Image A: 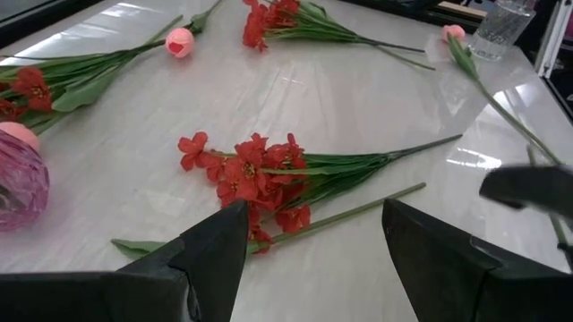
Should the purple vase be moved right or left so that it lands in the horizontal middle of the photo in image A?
Right.
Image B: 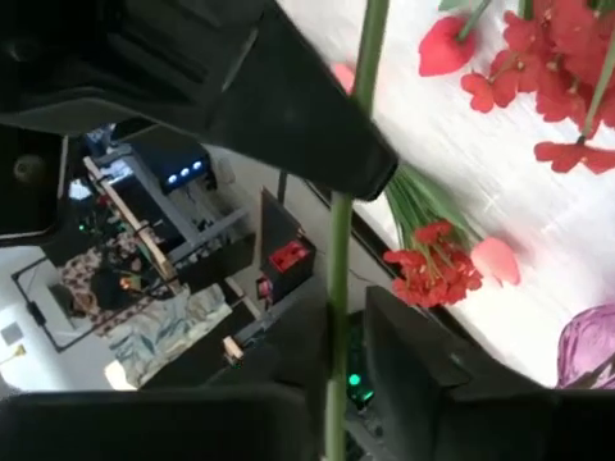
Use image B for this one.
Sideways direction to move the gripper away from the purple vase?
Left.
